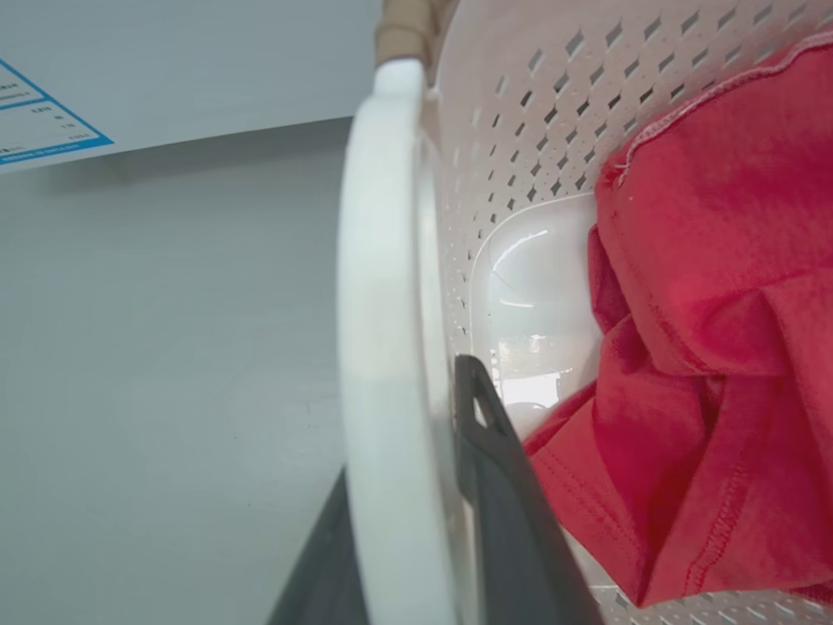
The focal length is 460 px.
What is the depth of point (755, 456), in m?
0.153
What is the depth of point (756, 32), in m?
0.143
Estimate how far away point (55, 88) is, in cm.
15.8
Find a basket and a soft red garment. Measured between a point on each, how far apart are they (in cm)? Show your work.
Basket: at (504, 105), depth ≈ 15.1 cm
Soft red garment: at (786, 450), depth ≈ 14.9 cm
Offset in the image plane ≈ 14.9 cm
Depth offset = 15.1 - 14.9 = 0.2 cm
Distance = √(offset in the image plane² + depth offset²) = √(14.9² + 0.2²) = 14.9 cm
